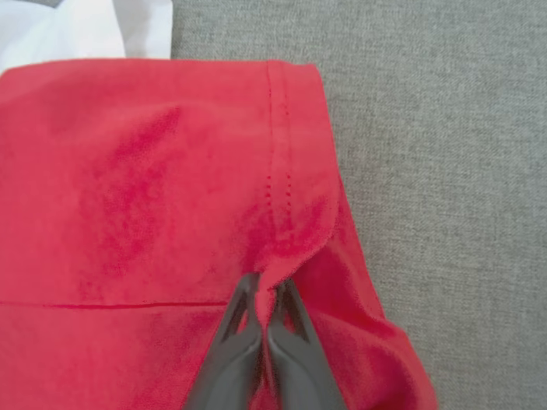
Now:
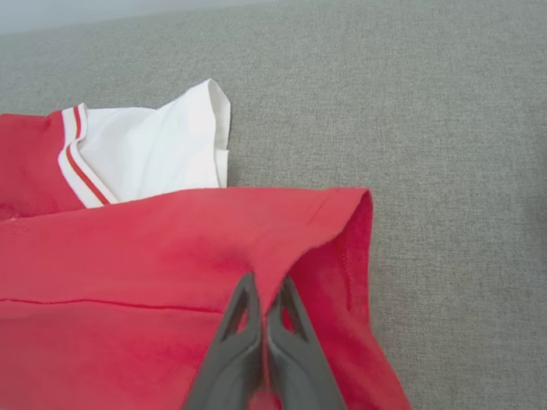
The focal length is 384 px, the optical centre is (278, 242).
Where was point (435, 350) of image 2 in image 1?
[490, 407]
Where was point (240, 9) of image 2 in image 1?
out of view
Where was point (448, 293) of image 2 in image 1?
[521, 326]
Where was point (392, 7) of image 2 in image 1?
out of view
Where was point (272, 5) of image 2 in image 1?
out of view
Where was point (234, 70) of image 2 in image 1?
out of view
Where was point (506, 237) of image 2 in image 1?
out of view
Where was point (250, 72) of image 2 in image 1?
out of view
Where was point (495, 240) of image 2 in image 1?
out of view
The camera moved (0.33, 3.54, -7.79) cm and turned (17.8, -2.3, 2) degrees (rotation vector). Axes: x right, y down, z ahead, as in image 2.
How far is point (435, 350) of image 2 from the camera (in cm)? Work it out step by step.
Match in image 1: (490, 407)
Lens distortion: small
Without the rotation = (490, 407) rotated by (-17.8, 2.3, -2) degrees = (570, 573)
Shift in y = 573 − 350 = 223 px
Pixels from centre = 573 − 242 = 331 px
Depth = (focal length × move down − pixels from centre × move ahead) ÷ shift = (384 × 3.54 − 331 × (-7.79)) ÷ 223 = (1359.36 − (-2578.49)) ÷ 223 = 3937.85 ÷ 223 = 17.7 cm
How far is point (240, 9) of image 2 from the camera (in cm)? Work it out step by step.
Match in image 1: out of view, so can't triangulate
Depth ≈ 32.9 cm
